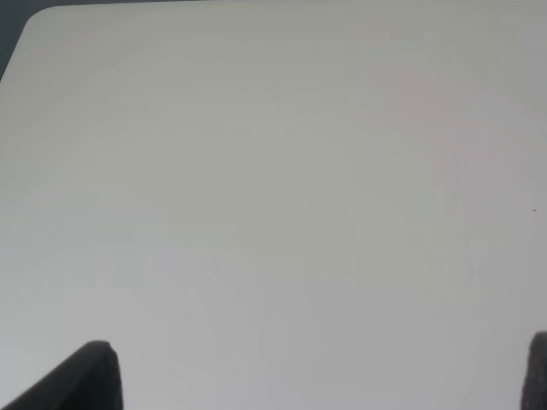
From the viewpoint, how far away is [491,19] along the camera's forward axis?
0.62m

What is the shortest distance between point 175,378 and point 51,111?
285 mm

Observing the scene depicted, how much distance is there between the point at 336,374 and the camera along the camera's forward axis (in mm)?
378

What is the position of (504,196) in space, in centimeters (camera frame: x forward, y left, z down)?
(46.9, -17.7, -0.7)

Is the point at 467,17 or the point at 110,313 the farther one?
the point at 467,17

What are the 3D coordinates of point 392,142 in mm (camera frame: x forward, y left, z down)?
(514, -99, -52)

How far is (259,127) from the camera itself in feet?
1.75

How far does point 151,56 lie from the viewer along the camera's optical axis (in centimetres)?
60.3

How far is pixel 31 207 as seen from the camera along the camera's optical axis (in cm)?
48.3

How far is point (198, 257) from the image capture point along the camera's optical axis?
1.458 feet

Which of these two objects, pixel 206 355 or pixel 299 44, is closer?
pixel 206 355

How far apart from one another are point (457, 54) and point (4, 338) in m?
0.45

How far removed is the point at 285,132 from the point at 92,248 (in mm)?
184

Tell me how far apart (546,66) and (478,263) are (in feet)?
0.82

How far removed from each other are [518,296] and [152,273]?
0.819ft

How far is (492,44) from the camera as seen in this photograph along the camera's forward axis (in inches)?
23.55

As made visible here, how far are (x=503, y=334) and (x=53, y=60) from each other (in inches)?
18.43

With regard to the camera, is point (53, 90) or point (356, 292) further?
point (53, 90)

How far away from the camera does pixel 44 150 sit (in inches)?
20.60

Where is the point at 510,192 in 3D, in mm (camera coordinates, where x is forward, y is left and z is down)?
(471, -182, -10)

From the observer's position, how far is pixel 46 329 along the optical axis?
41.4cm
